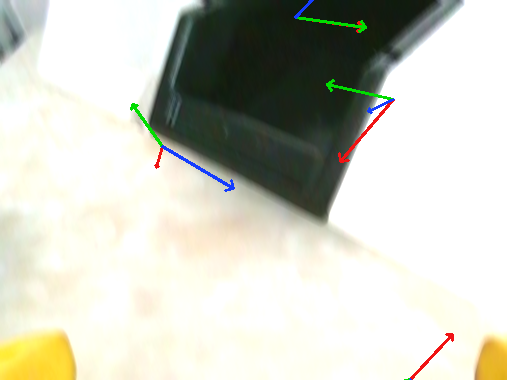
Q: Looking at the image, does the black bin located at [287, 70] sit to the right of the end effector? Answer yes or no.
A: yes
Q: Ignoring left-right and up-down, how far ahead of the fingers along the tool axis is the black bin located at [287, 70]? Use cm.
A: 24.7
